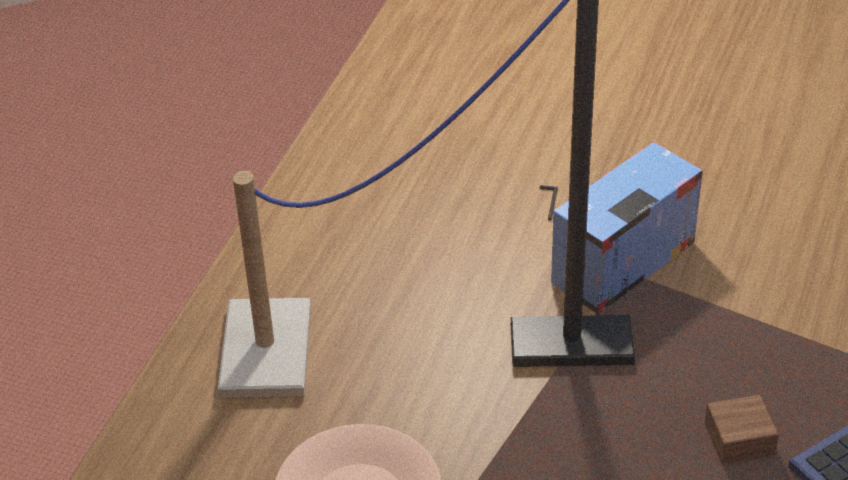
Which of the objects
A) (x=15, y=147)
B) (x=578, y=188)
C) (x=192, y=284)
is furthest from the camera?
(x=15, y=147)

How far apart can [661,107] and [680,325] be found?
33.6 centimetres

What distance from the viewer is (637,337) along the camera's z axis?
1.569 metres

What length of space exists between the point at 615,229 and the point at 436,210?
23.9cm

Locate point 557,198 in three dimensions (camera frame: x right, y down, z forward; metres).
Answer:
(0.139, -0.043, 1.719)

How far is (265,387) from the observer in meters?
1.517

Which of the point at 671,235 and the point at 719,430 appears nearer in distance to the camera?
the point at 719,430

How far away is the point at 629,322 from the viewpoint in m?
1.563

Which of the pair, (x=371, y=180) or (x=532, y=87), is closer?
(x=371, y=180)

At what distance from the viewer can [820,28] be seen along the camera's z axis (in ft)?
6.314

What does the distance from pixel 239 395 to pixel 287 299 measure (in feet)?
0.394

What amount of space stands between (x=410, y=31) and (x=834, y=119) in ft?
1.630

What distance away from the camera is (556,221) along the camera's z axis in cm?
156.6

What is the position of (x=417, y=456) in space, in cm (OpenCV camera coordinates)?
(-0.6, 18.9, 144.8)

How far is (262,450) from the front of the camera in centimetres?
148.1

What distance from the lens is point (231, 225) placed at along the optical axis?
9.768 feet

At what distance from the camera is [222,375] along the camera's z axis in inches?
60.13
